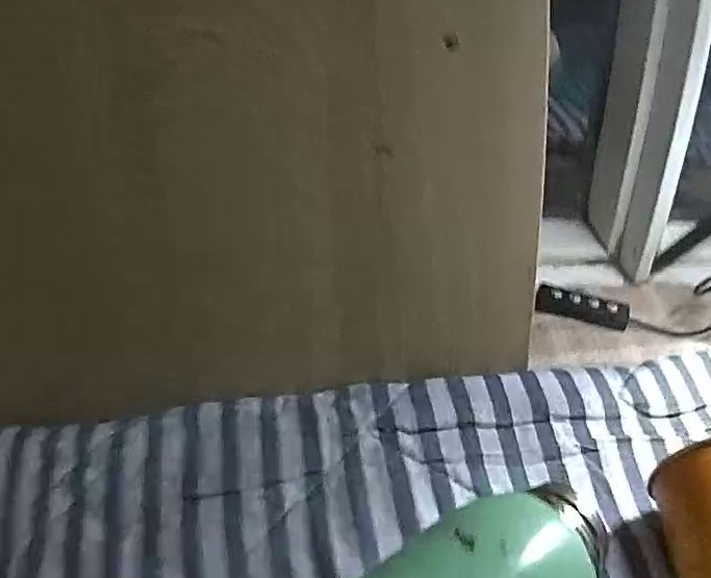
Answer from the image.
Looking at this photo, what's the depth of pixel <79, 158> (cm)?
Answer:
27.6cm or so.
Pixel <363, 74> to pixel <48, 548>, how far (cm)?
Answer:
approx 26.6cm
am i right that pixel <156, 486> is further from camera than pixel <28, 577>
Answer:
yes
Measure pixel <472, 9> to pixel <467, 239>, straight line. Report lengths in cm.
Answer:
Close to 11.3cm.
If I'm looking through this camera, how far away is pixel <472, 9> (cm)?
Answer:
I'd estimate 26.7cm.
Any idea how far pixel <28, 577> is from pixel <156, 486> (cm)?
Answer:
roughly 8.0cm
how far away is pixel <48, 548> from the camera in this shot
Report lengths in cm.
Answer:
The depth is 26.9cm.
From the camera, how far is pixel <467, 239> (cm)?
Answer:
Looks like 31.5cm.
